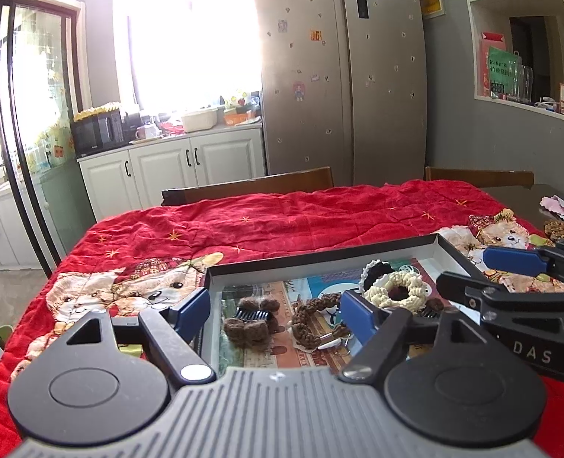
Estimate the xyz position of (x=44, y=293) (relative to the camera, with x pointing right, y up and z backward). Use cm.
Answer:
(-39.1, -10.8, -32.3)

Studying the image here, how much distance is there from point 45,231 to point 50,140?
67.4cm

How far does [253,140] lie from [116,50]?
141.1 cm

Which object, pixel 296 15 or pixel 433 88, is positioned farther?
pixel 433 88

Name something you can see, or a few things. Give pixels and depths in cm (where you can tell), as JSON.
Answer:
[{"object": "black scrunchie", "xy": [378, 270], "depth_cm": 29.7}, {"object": "cream crochet scrunchie", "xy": [397, 288], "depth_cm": 27.5}, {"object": "braided brown hair tie", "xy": [310, 316]}, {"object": "brown fuzzy clip", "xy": [250, 324], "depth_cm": 24.3}, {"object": "shallow black-rimmed tray", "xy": [319, 258], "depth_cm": 34.1}, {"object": "red quilt", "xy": [300, 217], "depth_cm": 49.3}]

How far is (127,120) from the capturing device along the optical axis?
5.283ft

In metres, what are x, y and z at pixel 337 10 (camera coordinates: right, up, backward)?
(0.277, 1.077, -1.030)

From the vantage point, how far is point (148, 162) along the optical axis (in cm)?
164.8

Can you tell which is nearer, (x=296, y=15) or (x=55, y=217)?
(x=296, y=15)

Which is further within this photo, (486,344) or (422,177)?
(422,177)

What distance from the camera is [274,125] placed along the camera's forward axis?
1.30 m

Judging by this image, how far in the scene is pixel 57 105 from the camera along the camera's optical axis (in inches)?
55.54

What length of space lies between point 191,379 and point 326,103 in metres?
1.39

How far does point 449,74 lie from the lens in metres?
1.10

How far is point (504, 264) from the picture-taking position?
6.40 inches

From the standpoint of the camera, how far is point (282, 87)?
1.21 metres

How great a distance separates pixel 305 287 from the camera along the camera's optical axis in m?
0.33
